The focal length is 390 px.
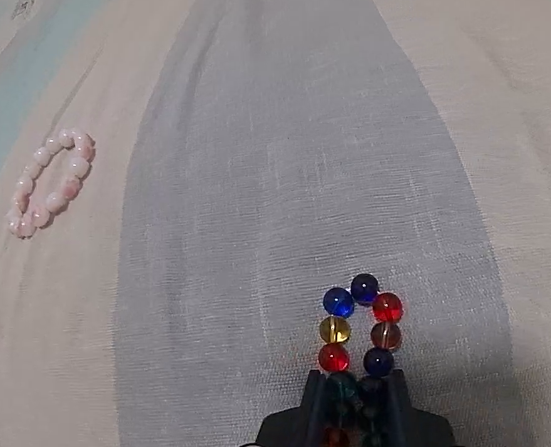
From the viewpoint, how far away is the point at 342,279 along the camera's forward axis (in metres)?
0.130

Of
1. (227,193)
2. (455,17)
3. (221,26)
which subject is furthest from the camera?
(221,26)

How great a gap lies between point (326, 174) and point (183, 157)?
2.86 inches

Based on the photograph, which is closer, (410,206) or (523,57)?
(410,206)

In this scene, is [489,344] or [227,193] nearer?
[489,344]

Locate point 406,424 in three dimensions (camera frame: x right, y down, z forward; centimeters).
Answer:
(2.8, 4.5, 7.5)

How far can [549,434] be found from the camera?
0.084 meters

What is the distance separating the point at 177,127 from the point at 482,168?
0.492 feet

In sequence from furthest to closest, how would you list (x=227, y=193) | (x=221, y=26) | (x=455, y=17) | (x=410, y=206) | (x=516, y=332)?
1. (x=221, y=26)
2. (x=455, y=17)
3. (x=227, y=193)
4. (x=410, y=206)
5. (x=516, y=332)

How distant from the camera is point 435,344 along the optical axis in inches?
4.35

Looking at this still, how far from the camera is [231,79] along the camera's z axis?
0.210m

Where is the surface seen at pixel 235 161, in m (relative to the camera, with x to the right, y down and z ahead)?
(-0.018, -0.028, 0.172)

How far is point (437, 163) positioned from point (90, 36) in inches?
15.13

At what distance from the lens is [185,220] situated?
0.162 m

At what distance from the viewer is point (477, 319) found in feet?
0.362

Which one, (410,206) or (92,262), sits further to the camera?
(92,262)

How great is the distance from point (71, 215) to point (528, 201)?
217 millimetres

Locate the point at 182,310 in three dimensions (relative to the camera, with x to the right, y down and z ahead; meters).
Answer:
(-0.036, 0.031, 0.141)

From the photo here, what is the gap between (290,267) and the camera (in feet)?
0.453

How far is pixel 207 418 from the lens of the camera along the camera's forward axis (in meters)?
0.118

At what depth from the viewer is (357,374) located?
0.112m

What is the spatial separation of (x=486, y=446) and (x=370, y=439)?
0.122 feet

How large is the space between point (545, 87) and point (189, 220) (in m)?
0.186
